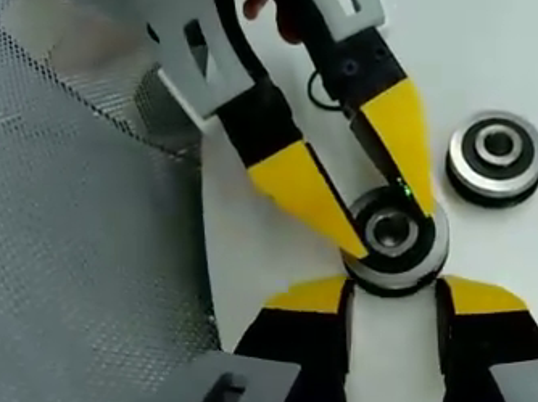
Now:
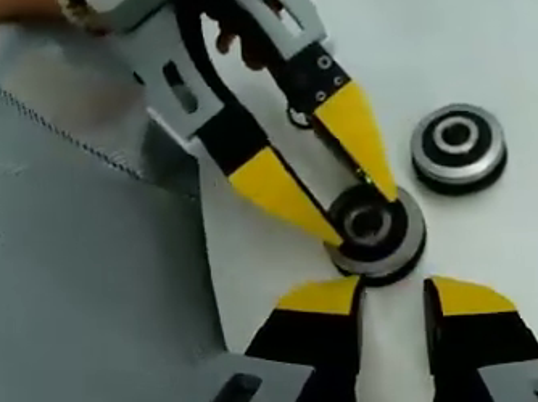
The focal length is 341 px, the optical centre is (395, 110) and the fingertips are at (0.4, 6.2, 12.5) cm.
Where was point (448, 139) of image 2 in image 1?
[490, 147]
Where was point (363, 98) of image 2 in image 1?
[416, 100]
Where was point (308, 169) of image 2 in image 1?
[332, 161]
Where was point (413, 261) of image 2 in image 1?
[434, 272]
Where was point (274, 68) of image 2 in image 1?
[314, 45]
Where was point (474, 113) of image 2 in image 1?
[519, 124]
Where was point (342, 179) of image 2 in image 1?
[365, 175]
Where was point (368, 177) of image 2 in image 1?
[407, 188]
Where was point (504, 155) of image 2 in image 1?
out of view
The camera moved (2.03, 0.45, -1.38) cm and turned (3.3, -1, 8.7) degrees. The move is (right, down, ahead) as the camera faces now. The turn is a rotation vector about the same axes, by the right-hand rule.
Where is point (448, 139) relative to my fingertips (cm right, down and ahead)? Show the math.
Same point in image 1: (490, 147)
Lens distortion: small
Without the rotation = (490, 147) rotated by (-3.3, 1, -8.7) degrees = (503, 152)
Disparity in x = 503 - 448 = 55 px
Pixels from centre = 503 - 395 = 108 px
Depth = (focal length * move right - pixels from centre * move ahead) / disparity = (341 * 2.03 - 108 * (-1.38)) / 55 = (692.23 - (-149.04)) / 55 = 841.27 / 55 = 15.3 cm
Right of the camera = (x - centre x) * depth / focal length = (448 - 395) * 15.3 / 341 = 2.4 cm
Down from the camera = (y - centre y) * depth / focal length = (139 - 110) * 15.3 / 341 = 1.3 cm
Offset = (right, down, depth) - fingertips = (2.4, 1.3, 15.3) - (0.4, 6.2, 12.5) = (2.0, -4.9, 2.8) cm
Would the fingertips close on that exact spot? no
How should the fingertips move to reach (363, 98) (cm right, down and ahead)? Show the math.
Same point in image 1: (416, 100)
Lens distortion: small
Without the rotation = (416, 100) rotated by (-3.3, 1, -8.7) degrees = (422, 116)
Disparity in x = 422 - 363 = 59 px
Pixels from centre = 422 - 395 = 27 px
Depth = (focal length * move right - pixels from centre * move ahead) / disparity = (341 * 2.03 - 27 * (-1.38)) / 59 = (692.23 - (-37.26)) / 59 = 729.49 / 59 = 12.4 cm
Right of the camera = (x - centre x) * depth / focal length = (363 - 395) * 12.4 / 341 = -1.2 cm
Down from the camera = (y - centre y) * depth / focal length = (98 - 110) * 12.4 / 341 = -0.4 cm
Offset = (right, down, depth) - fingertips = (-1.2, -0.4, 12.4) - (0.4, 6.2, 12.5) = (-1.6, -6.6, -0.1) cm
Would the fingertips close on that exact spot? no
